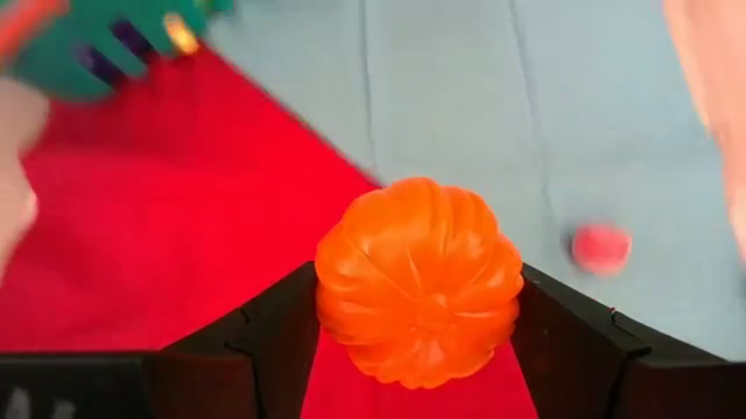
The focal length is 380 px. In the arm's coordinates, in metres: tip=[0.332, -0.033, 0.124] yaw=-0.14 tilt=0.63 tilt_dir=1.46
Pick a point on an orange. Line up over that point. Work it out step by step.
Orange: at (417, 281)
Spot straight below the gripper: (411, 279)
Offset right in the image ≈ 0.000 m
Offset up in the image ≈ -0.003 m
Image right, in the arm's axes = (cos(yaw), sin(yaw)) = (cos(-0.14), sin(-0.14)) = (0.990, -0.140)
Image up, in the arm's axes = (-sin(yaw), cos(yaw)) = (0.140, 0.990)
Move = offset right × image right + offset up × image up = 0.000 × (0.990, -0.140) + (-0.003) × (0.140, 0.990) = (0.000, -0.003) m
Target = tip + move = (0.332, -0.033) + (0.000, -0.003) = (0.332, -0.036) m
Length of the move = √(0.000² + (-0.003)²) = 0.003 m
Already lined up (within 0.02 m)? 0.003 < 0.02, so yes
